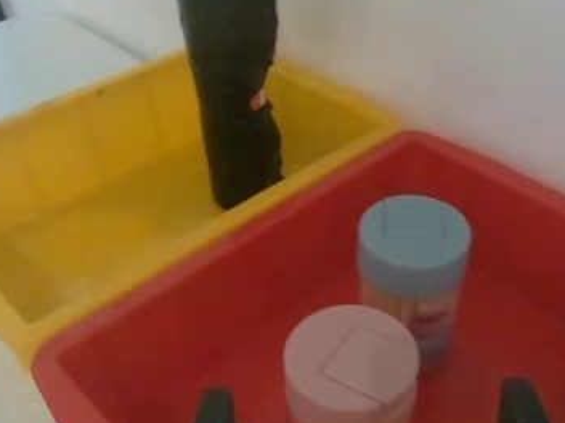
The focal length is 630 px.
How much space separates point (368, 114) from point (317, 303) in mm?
123

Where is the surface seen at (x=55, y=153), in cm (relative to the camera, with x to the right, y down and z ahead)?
(-14.3, -3.6, 41.7)

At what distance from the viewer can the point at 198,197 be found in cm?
42.7

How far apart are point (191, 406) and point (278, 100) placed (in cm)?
22.5

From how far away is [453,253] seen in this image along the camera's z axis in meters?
0.262

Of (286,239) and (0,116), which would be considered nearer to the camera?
(286,239)

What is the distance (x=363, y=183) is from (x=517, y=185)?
0.269 ft

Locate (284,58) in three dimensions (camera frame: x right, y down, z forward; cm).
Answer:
(0.3, -11.0, 46.6)

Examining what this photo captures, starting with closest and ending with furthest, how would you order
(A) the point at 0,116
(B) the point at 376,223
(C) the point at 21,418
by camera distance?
(B) the point at 376,223 → (C) the point at 21,418 → (A) the point at 0,116

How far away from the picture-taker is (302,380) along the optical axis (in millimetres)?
215

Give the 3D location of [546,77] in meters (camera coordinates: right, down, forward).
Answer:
(0.137, -0.069, 0.321)

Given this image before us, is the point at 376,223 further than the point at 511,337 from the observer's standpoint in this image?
No

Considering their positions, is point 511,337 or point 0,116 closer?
point 511,337

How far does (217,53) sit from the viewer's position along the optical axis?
33.2 centimetres

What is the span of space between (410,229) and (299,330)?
2.90 inches

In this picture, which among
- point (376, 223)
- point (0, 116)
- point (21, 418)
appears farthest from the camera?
point (0, 116)

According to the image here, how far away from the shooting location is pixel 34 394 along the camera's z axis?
1.073ft

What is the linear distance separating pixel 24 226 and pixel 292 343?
261 mm

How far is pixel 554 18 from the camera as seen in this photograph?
304 millimetres

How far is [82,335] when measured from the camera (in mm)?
261

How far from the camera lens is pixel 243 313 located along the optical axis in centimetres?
32.0

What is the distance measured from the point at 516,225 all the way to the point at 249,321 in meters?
0.149

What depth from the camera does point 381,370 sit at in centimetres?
21.7
